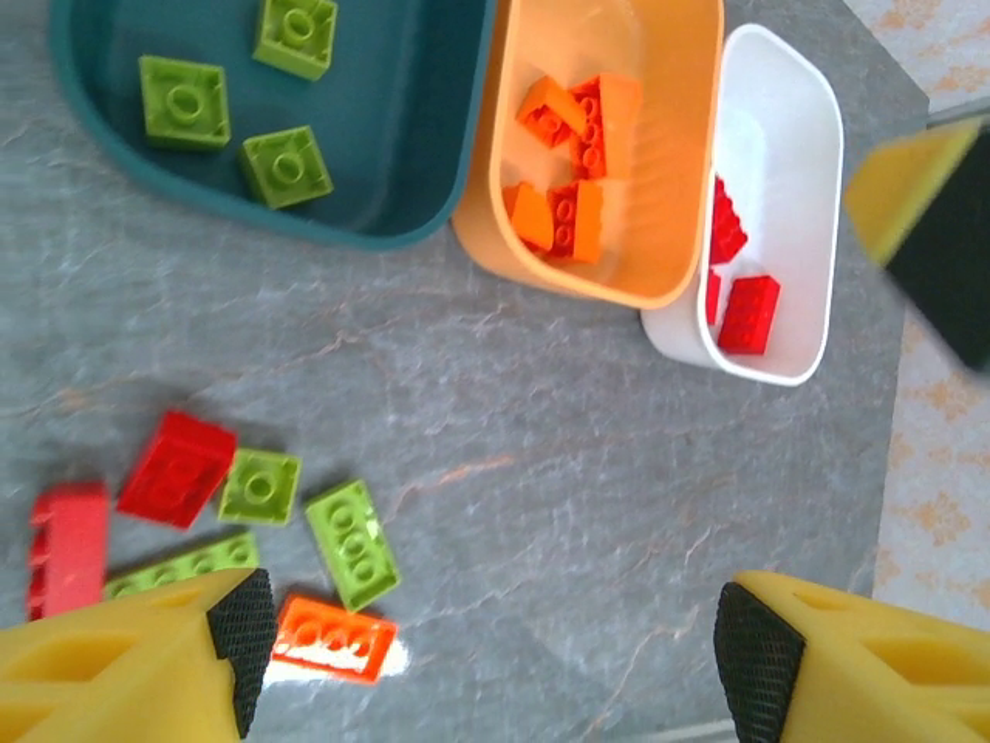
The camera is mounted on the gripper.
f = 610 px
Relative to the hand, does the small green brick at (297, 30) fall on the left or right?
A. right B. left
B
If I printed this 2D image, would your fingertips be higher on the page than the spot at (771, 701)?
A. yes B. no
A
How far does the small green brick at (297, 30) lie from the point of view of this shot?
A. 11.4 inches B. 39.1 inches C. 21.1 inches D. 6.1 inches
A
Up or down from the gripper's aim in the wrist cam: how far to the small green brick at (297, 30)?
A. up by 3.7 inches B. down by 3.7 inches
A
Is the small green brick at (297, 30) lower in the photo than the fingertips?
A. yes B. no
B
